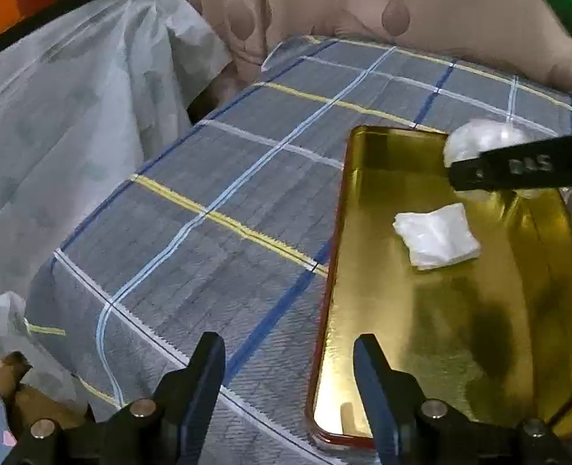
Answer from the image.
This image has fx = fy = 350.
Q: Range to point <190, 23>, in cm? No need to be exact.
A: 70
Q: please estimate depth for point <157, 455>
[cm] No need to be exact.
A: 6
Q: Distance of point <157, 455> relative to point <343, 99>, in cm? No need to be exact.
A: 42
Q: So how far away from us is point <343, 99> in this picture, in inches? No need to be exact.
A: 16
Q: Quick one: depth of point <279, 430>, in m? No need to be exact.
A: 0.17
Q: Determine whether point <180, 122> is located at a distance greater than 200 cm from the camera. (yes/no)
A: no
